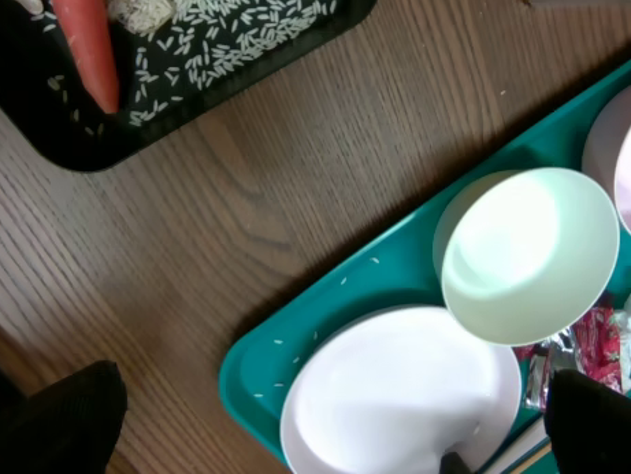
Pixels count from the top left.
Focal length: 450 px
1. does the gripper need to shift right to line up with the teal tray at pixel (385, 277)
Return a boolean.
true
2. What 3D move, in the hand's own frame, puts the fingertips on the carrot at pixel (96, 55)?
left 4.6 inches, up 2.1 inches, forward 6.3 inches
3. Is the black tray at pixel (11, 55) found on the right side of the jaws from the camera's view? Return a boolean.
false
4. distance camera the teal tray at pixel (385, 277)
around 12.1 inches
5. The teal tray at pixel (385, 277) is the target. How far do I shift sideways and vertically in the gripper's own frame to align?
right 1.3 inches, down 3.7 inches
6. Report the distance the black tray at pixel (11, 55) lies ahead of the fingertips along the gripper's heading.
around 6.5 inches
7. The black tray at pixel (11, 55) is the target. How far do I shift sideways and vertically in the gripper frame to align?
left 6.4 inches, up 2.1 inches
